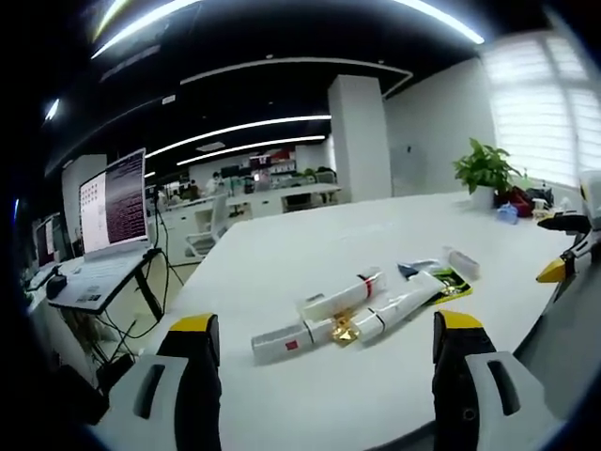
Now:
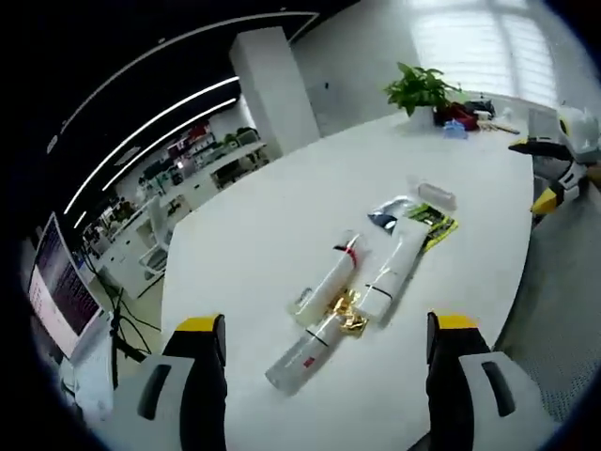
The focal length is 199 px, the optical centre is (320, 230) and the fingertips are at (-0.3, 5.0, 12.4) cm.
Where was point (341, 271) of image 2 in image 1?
[354, 294]
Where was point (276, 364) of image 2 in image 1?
[265, 334]
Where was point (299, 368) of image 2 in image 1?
[281, 346]
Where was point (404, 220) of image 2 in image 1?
[425, 275]
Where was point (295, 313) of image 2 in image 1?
[302, 306]
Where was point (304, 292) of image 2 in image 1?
[317, 296]
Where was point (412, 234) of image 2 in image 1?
[427, 286]
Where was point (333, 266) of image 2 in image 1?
[349, 287]
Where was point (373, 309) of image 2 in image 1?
[365, 329]
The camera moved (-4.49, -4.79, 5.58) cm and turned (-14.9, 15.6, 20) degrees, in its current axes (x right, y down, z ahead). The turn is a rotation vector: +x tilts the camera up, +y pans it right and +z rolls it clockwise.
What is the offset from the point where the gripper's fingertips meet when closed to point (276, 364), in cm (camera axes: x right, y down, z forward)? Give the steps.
Same point in image 1: (265, 334)
Lens distortion: too large to triangulate
Depth ≈ 19.2 cm
Right of the camera ≈ -5.1 cm
Down from the camera ≈ 15.7 cm
From the fingertips = (right, down, depth) - fingertips = (-5.1, 15.7, 19.2) - (-0.3, 5.0, 12.4) = (-4.8, 10.7, 6.8) cm
Between the fingers? no
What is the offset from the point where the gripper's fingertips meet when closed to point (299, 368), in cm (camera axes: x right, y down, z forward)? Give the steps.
Same point in image 1: (281, 346)
Lens distortion: too large to triangulate
Depth ≈ 19.0 cm
Right of the camera ≈ -2.5 cm
Down from the camera ≈ 16.0 cm
From the fingertips = (right, down, depth) - fingertips = (-2.5, 16.0, 19.0) - (-0.3, 5.0, 12.4) = (-2.2, 11.0, 6.6) cm
Between the fingers? no
